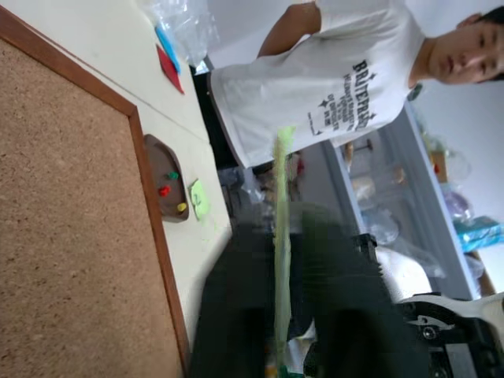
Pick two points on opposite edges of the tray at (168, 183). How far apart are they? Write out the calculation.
Real size ≈ 9.2 cm
Edges: (158, 140), (177, 221)
Size in the image = √((177 - 158)² + (221 - 140)²) = 83 px
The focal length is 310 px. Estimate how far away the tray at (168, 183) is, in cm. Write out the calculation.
Distance = focal length × real size / size in the image = 310 × 9.2 / 83 = 34.4 cm
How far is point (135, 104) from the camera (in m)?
0.33
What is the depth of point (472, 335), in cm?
16.0
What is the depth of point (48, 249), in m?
0.15
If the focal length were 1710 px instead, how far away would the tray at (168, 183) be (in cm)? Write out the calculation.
Distance = focal length × real size / size in the image = 1710 × 9.2 / 83 = 189.5 cm
